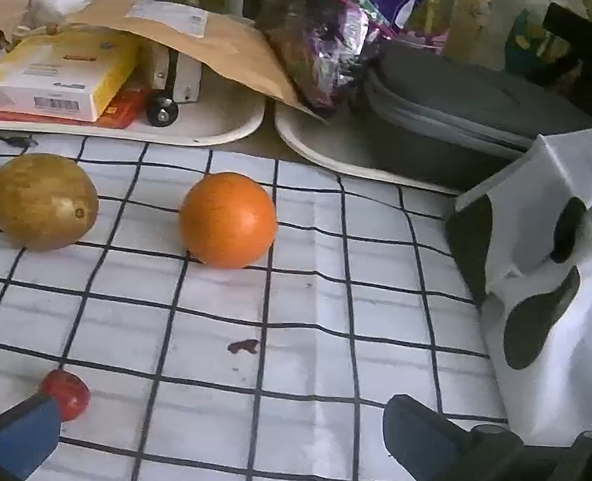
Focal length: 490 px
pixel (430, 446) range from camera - 10.3 centimetres
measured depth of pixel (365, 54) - 36.6 centimetres
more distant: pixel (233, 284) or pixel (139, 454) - pixel (233, 284)
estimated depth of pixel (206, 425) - 20.1 centimetres
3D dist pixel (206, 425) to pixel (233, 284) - 8.4 centimetres
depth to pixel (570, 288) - 23.4 centimetres
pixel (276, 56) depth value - 39.1 centimetres
